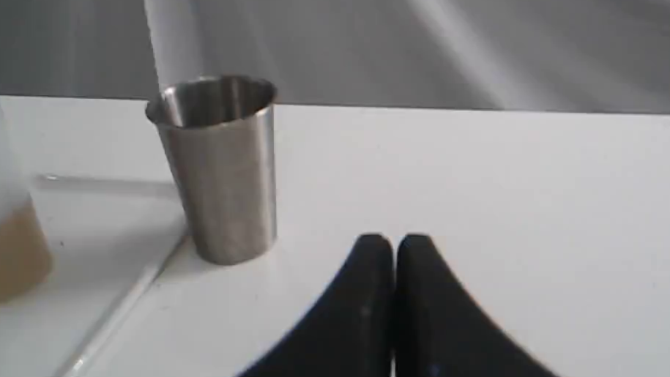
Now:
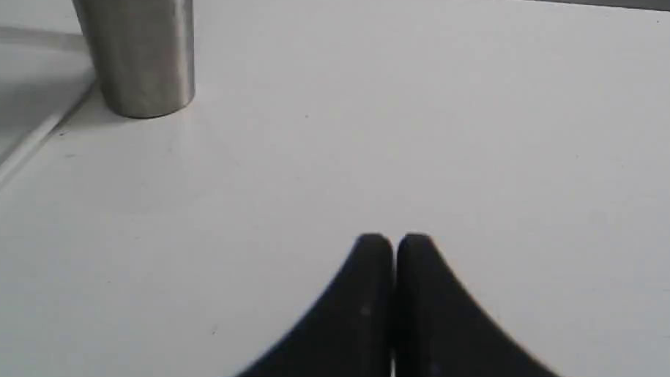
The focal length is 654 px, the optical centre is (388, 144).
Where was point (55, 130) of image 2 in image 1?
[152, 282]
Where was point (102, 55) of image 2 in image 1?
[194, 211]
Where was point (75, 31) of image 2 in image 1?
[170, 182]
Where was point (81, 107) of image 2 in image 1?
[176, 256]
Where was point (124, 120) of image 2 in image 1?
[214, 267]
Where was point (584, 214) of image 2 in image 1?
[668, 357]
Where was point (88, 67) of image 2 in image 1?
[182, 216]
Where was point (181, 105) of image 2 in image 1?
[265, 249]
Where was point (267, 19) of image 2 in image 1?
[342, 153]
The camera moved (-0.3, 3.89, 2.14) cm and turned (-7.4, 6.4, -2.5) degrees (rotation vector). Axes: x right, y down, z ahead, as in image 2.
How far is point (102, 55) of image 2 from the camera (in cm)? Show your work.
Same point in image 1: (194, 211)
Lens distortion: small
With the camera's turn undone = (194, 211) rotated by (7.4, -6.4, 2.5) degrees = (111, 117)
Shift in y = 117 - 55 = 62 px
Pixels from centre = 117 - 144 = -27 px
Depth = (focal length · move down - pixels from centre · move ahead) / shift = (654 · 3.89 - (-27) · 2.14) / 62 = (2544.06 - (-57.78)) / 62 = 2601.84 / 62 = 42.0 cm
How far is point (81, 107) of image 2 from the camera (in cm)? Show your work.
Same point in image 1: (176, 256)
Lens distortion: small
With the camera's turn undone = (176, 256) rotated by (7.4, -6.4, 2.5) degrees = (92, 162)
Shift in y = 162 - 107 = 55 px
Pixels from centre = 162 - 144 = 18 px
Depth = (focal length · move down - pixels from centre · move ahead) / shift = (654 · 3.89 - 18 · 2.14) / 55 = (2544.06 - 38.52) / 55 = 2505.54 / 55 = 45.6 cm
